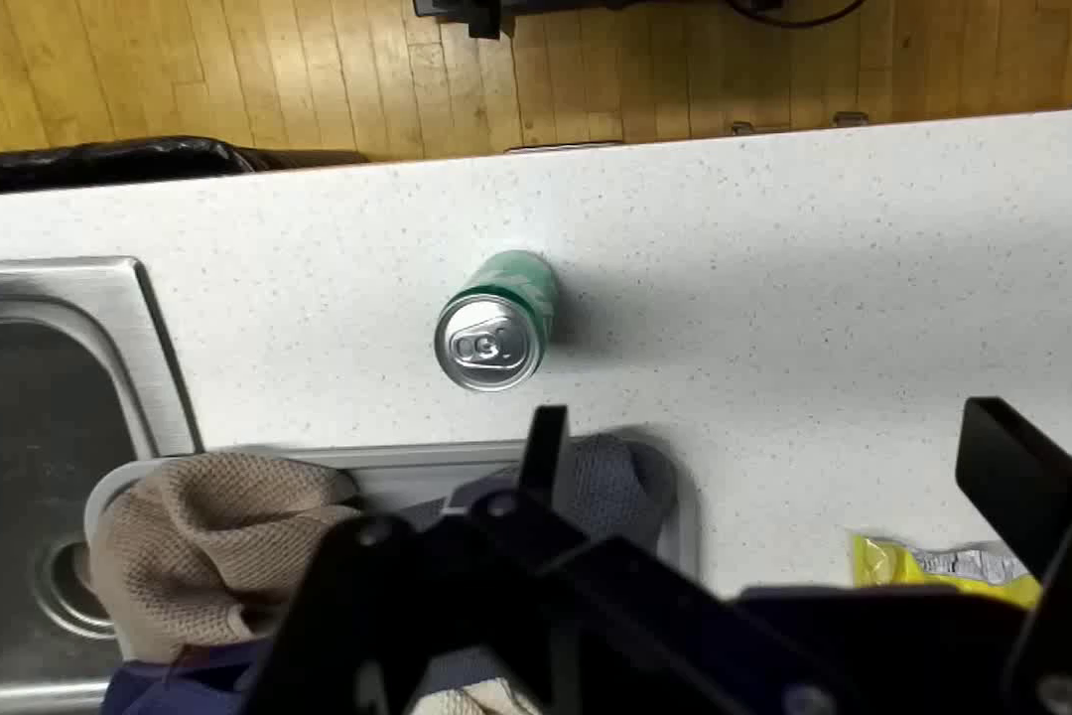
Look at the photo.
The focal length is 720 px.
The longest measurement of the brown cloth is around 173 millimeters.
The brown cloth is roughly 117 millimeters across.
The estimated depth of the green Sprite can from the camera is 365 millimeters.
Looking through the camera, the brown cloth is about 421 millimeters away.
